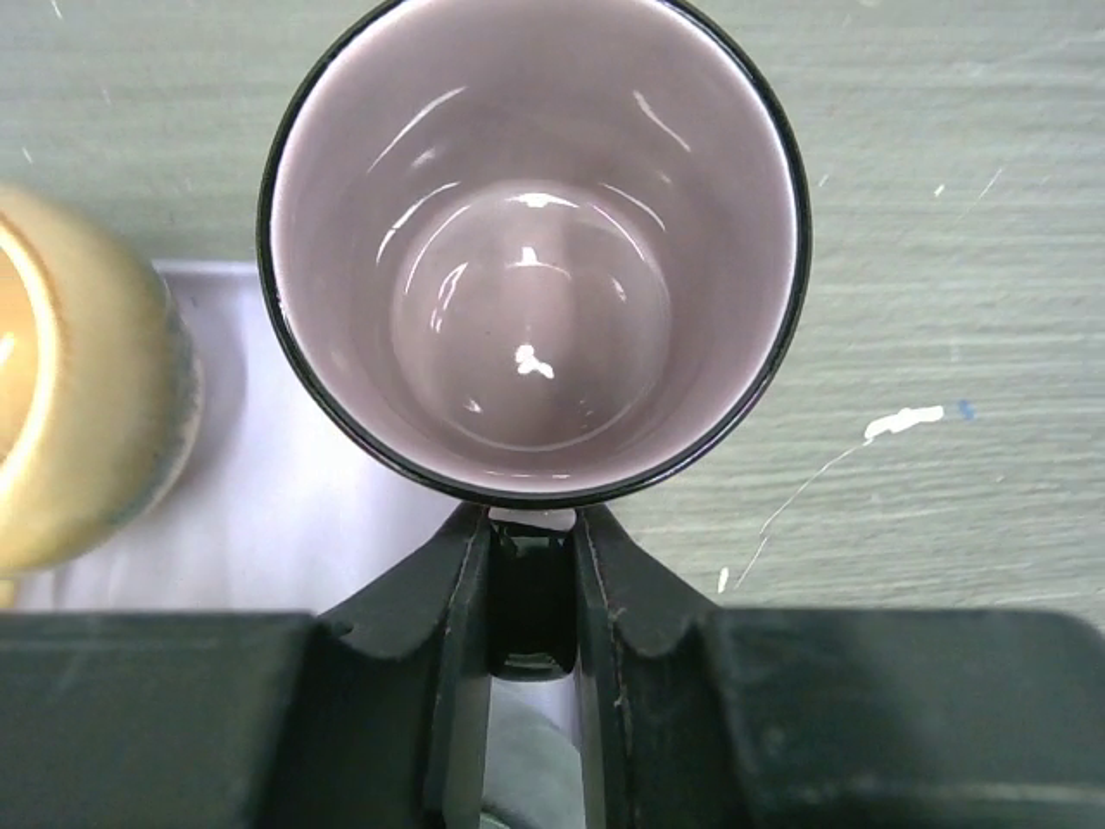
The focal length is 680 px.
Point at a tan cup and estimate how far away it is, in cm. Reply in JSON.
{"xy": [97, 361], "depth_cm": 14.8}
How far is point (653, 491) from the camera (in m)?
0.24
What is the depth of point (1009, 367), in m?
0.26
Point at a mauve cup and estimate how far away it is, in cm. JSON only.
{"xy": [536, 220], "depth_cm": 15.3}
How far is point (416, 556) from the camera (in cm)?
10.1
